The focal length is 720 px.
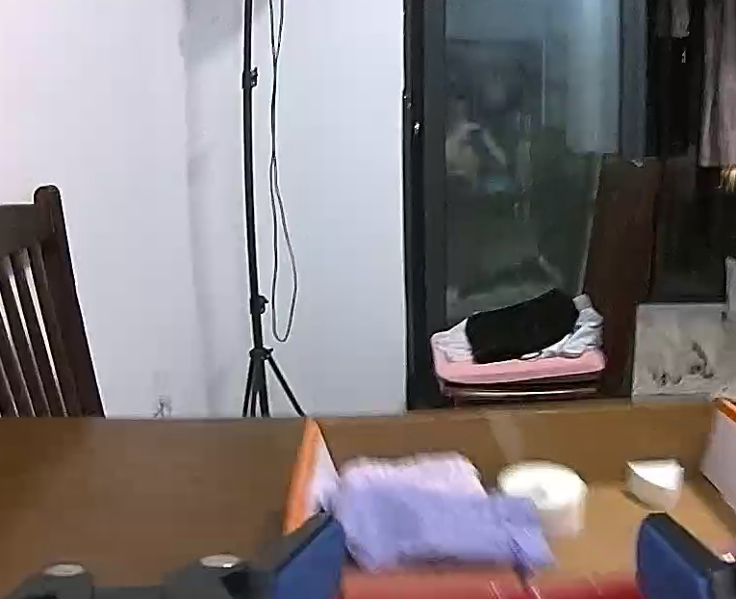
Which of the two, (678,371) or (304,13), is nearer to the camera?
(304,13)

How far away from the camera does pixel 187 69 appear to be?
72.39 inches

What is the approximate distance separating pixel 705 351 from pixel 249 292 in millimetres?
2132

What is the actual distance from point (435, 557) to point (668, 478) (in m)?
0.218

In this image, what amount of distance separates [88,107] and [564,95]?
4.301 ft

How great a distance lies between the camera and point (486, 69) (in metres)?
1.950

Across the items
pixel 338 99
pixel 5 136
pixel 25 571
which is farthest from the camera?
pixel 338 99

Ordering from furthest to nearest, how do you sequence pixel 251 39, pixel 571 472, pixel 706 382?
pixel 706 382, pixel 251 39, pixel 571 472

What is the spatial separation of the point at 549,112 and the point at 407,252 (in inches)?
22.94

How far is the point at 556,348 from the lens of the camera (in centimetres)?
165.6

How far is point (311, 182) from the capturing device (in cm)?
188.3

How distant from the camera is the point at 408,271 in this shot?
1.999 meters

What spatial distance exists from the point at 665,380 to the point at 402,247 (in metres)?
1.413

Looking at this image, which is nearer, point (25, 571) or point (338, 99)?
point (25, 571)

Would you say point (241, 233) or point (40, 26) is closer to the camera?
point (40, 26)

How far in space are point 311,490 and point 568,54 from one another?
181.3 cm

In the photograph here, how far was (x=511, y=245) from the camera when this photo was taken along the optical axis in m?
2.092

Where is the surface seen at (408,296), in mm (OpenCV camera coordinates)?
(112, -10, 2014)

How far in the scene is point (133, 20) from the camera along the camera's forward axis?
1.482 metres

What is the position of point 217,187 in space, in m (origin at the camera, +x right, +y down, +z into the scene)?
(-0.411, -0.304, 1.913)

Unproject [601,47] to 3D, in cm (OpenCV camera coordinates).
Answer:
(65.2, -74.2, 192.0)

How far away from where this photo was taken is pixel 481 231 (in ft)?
6.816

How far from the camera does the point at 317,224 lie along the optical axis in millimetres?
1908
